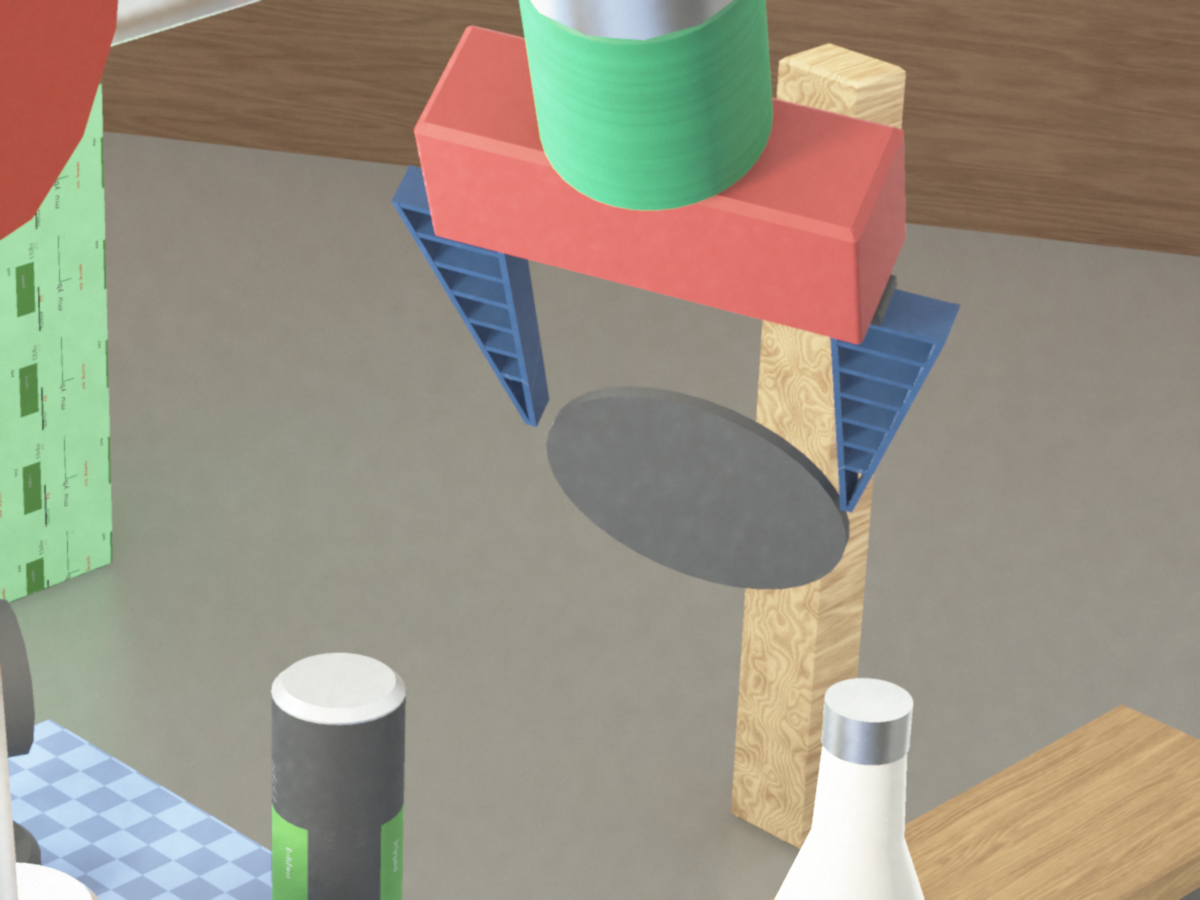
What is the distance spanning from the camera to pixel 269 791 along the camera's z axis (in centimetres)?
323.9

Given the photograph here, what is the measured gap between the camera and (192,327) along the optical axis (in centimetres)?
419.5

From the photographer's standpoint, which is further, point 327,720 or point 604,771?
point 604,771

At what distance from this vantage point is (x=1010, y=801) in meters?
2.766

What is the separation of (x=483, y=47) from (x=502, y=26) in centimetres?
362.6

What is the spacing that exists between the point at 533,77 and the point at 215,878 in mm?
641

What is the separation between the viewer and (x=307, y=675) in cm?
139.1

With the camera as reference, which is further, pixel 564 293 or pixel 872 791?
pixel 564 293

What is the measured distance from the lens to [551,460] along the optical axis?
114.5cm

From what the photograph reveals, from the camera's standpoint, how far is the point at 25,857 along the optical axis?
144.6 cm

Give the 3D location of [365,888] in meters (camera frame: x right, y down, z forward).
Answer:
(-0.094, 0.175, 1.403)

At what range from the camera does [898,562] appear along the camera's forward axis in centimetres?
370.9

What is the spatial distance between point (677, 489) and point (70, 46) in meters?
0.569

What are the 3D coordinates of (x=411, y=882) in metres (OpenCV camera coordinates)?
(-0.167, 0.383, 3.109)

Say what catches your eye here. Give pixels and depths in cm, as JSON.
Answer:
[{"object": "coaster", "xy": [698, 488], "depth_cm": 112.5}]

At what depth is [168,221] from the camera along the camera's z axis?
4.497m

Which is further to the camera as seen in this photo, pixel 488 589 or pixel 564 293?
pixel 564 293

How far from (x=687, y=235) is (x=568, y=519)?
9.171 ft
